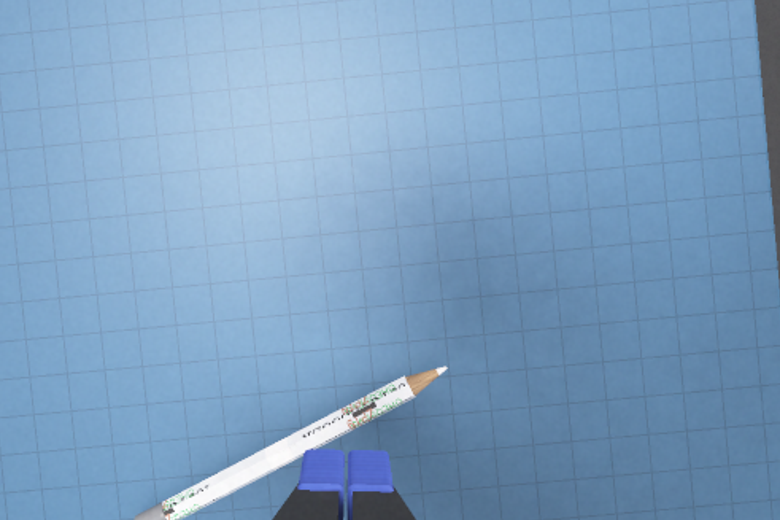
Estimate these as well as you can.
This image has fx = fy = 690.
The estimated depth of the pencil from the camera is 20.4 cm.
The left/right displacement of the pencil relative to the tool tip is 1.9 cm left.
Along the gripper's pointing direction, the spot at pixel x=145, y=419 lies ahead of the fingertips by 7.3 cm.
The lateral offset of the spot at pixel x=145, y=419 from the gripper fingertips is 6.2 cm left.
